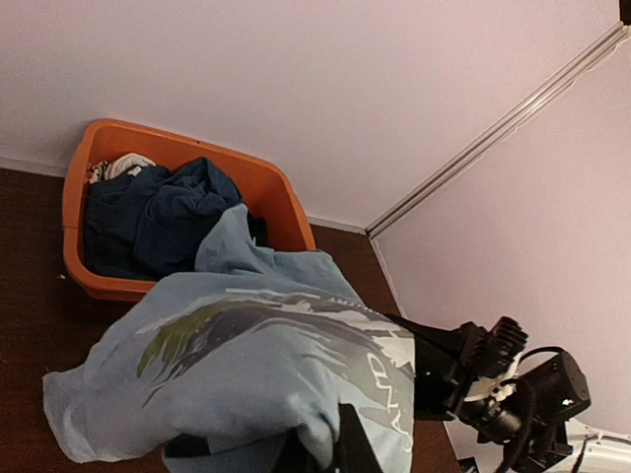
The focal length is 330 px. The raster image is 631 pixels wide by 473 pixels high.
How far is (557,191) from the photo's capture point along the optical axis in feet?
2.034

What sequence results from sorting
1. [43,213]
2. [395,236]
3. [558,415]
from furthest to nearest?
[395,236], [43,213], [558,415]

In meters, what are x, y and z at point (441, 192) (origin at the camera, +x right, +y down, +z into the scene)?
(0.314, -0.144, 0.841)

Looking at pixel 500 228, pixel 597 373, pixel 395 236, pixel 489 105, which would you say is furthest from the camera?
pixel 395 236

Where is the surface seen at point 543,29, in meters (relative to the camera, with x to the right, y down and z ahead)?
(0.457, -0.452, 0.482)

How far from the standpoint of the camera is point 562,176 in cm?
61.2

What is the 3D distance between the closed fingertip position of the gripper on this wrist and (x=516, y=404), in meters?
0.270

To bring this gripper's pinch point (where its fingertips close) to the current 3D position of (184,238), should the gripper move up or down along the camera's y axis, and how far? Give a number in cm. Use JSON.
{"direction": "up", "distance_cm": 6.4}

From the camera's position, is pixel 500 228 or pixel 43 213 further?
pixel 500 228

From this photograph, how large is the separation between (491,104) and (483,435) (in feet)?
2.250

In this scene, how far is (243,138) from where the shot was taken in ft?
1.792

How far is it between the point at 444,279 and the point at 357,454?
80.5cm

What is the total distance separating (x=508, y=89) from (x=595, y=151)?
9.83 inches

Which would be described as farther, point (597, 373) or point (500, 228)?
point (500, 228)

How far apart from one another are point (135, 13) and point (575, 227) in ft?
2.877

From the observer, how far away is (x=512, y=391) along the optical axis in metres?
0.267

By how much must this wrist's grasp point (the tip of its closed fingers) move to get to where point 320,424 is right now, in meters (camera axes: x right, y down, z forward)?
(-0.002, -0.010, -0.021)

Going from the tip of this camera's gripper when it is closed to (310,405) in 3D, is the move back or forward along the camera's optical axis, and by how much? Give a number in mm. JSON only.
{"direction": "back", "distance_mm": 19}

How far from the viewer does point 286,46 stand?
42.3 centimetres

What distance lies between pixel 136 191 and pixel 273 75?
26.6cm

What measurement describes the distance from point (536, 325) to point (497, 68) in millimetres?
566

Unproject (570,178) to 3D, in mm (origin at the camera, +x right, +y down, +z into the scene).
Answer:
(558, -153, 598)

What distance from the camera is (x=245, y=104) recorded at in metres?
0.489

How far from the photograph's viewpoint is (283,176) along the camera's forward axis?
61.8 cm

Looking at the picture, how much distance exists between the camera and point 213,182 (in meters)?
0.517

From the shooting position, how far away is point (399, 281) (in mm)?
907

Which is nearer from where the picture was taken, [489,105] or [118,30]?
[118,30]
